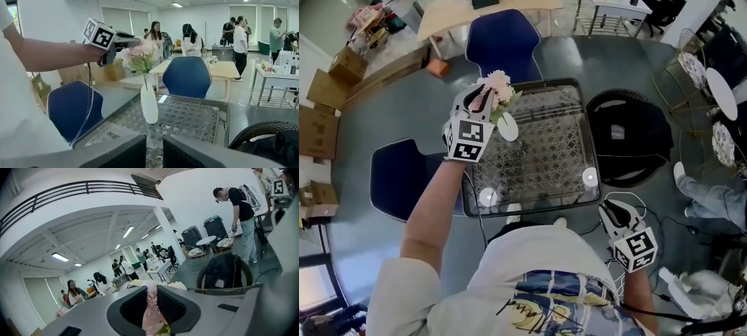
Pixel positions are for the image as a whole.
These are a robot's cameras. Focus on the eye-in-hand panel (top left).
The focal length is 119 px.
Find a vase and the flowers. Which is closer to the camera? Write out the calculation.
Vase: pixel (148, 103), depth ≈ 54.1 cm
Flowers: pixel (140, 60), depth ≈ 48.2 cm
Comparison: 48.2 < 54.1
Closer to the camera: flowers
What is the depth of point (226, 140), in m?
0.422
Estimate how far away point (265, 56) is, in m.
4.423
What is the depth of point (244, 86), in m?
2.544
